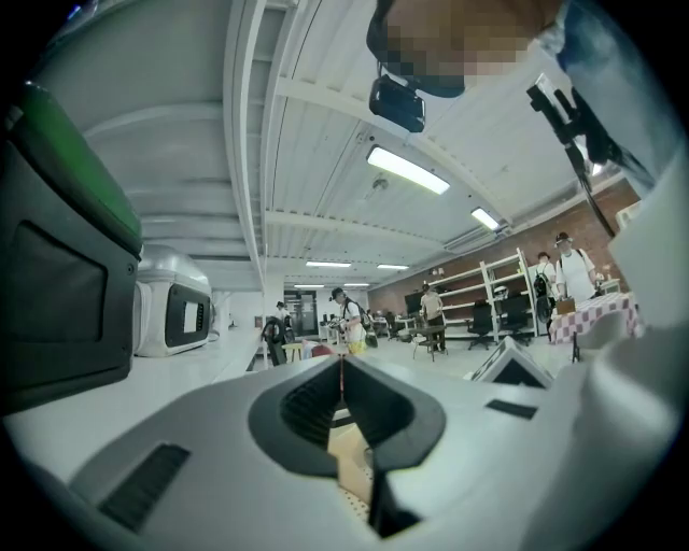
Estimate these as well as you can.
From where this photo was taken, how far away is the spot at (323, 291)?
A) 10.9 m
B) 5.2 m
B)
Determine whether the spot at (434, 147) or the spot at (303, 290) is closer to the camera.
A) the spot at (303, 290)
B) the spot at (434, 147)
B)
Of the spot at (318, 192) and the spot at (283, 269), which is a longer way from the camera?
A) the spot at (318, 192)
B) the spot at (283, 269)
B)
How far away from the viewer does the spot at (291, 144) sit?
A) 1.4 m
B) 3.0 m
A)
